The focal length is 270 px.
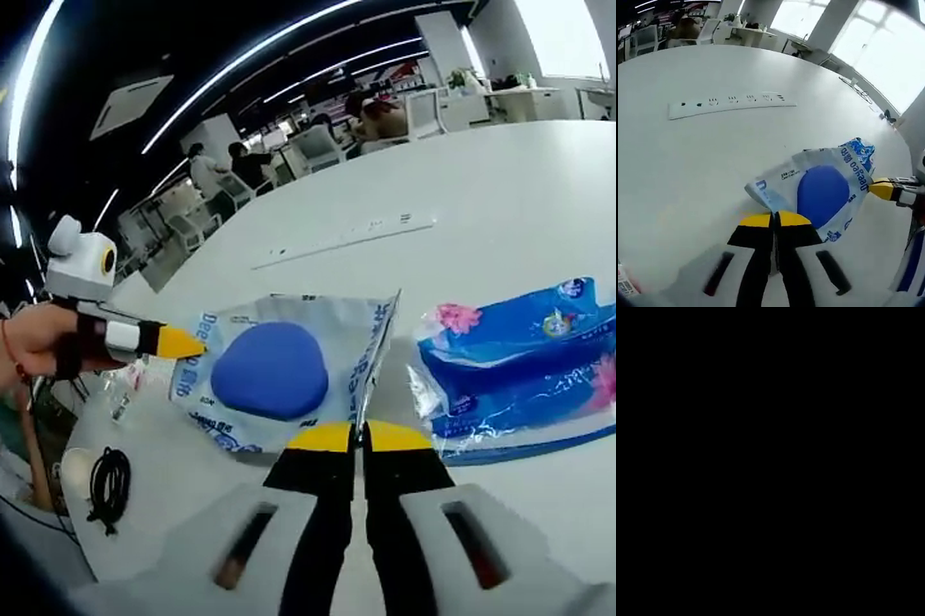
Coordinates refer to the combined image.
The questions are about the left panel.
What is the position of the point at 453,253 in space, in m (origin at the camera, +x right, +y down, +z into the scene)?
(0.138, -0.053, 0.229)

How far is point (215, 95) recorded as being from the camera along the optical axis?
383.9 centimetres

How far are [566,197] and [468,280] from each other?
0.671 feet

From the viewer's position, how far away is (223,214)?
315.8 centimetres

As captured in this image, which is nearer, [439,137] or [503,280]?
[503,280]

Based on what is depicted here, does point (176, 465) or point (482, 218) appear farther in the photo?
point (482, 218)

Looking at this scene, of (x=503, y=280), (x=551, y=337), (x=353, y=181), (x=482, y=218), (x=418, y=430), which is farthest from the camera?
(x=353, y=181)

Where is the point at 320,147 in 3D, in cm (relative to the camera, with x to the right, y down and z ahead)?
(6.5, -152.5, 225.6)

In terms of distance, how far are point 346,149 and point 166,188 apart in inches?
165.07

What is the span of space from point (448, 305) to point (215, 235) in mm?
850

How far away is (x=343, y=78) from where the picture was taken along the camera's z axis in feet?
7.290

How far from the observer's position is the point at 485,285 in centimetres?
18.2

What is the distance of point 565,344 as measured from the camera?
0.289 feet

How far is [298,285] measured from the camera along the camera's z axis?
0.326 metres

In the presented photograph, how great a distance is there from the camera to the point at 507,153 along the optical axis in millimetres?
346

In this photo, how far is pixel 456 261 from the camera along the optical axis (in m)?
0.220

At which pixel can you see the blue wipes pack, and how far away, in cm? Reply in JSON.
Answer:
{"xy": [529, 369], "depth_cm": 10.0}

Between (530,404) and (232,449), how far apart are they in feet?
0.638

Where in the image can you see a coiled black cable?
[108,482]
